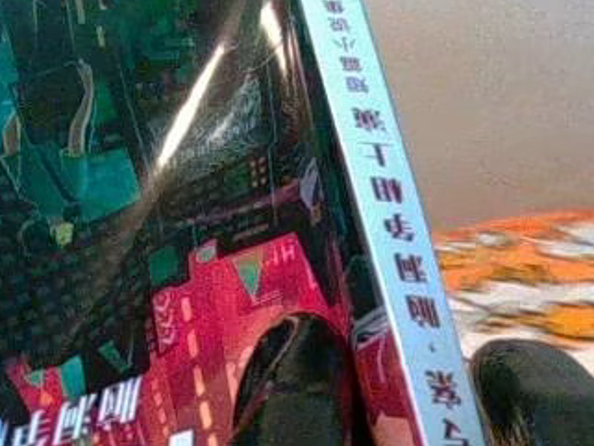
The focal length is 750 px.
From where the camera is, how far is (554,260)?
0.889 meters

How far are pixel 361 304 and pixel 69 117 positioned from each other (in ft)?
0.281

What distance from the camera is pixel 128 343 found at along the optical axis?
0.455 feet

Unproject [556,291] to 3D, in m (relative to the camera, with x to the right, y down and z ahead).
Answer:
(0.292, 0.077, 0.821)

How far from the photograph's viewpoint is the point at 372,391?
7.8 centimetres

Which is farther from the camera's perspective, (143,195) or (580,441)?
(143,195)

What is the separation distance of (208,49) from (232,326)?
5.0 cm

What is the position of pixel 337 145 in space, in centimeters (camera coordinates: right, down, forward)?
(0.4, -0.8, 7.9)

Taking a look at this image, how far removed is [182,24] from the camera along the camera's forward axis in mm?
140

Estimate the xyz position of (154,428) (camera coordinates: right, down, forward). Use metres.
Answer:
(-0.025, 0.037, 0.132)

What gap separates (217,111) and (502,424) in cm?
8.3

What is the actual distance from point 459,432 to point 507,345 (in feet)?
0.050

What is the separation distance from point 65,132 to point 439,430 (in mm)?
99

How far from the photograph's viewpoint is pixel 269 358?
0.279 feet

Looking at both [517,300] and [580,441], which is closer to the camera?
[580,441]

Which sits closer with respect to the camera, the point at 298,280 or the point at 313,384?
the point at 313,384

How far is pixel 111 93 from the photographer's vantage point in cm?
14.3

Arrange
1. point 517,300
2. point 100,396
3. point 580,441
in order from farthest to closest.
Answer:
1. point 517,300
2. point 100,396
3. point 580,441

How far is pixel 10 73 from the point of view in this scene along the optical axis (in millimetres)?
141

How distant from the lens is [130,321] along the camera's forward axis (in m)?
0.140

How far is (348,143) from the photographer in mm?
79

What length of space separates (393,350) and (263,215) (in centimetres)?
5.9

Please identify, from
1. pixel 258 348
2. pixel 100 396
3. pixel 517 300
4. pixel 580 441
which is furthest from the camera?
pixel 517 300
